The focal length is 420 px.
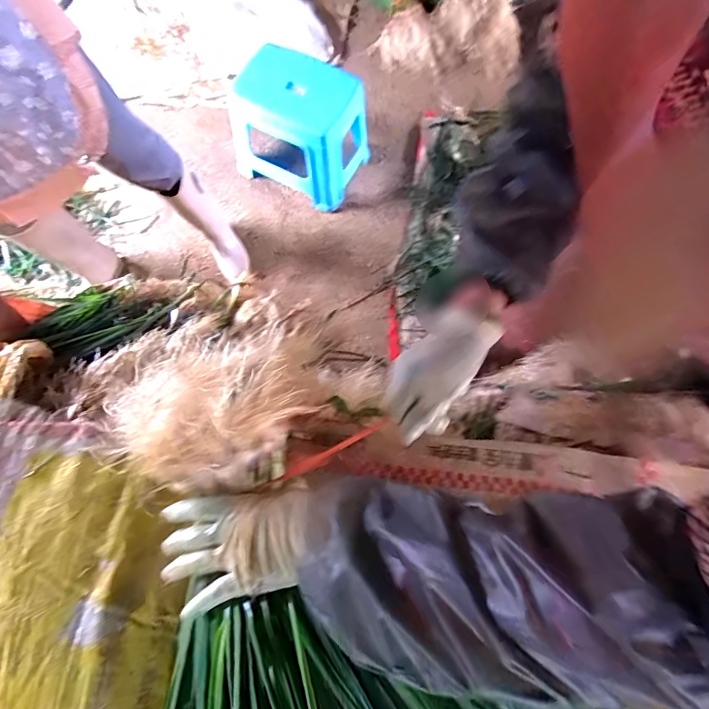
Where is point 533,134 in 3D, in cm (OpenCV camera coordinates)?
(14.3, -17.6, 33.4)

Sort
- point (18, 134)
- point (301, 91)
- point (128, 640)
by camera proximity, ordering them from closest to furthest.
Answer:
point (128, 640)
point (18, 134)
point (301, 91)

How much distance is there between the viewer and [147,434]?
34.2 centimetres

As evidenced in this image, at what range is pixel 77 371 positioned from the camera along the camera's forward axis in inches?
19.25

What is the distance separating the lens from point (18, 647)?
395mm

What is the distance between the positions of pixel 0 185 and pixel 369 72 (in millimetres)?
1279

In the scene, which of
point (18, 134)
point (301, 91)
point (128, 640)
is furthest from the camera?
point (301, 91)

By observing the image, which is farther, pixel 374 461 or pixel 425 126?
pixel 425 126

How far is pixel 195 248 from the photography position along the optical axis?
1.271 metres

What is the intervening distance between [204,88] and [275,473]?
1491mm

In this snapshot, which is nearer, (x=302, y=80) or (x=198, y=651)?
(x=198, y=651)

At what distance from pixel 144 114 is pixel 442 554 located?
65.05 inches

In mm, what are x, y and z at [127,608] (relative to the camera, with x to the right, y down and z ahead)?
(-217, 243, 400)

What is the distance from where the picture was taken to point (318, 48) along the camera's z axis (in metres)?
1.535

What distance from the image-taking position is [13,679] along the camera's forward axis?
1.283 ft

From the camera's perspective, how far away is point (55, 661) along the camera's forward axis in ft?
1.271

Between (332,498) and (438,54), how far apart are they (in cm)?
170.9

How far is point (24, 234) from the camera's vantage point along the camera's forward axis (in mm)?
907

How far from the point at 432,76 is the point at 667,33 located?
1607 millimetres

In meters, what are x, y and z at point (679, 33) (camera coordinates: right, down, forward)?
(0.143, -0.142, 0.184)

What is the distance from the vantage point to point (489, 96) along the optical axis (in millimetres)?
1582

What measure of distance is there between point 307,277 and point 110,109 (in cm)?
63.8

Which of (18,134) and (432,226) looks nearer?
(18,134)
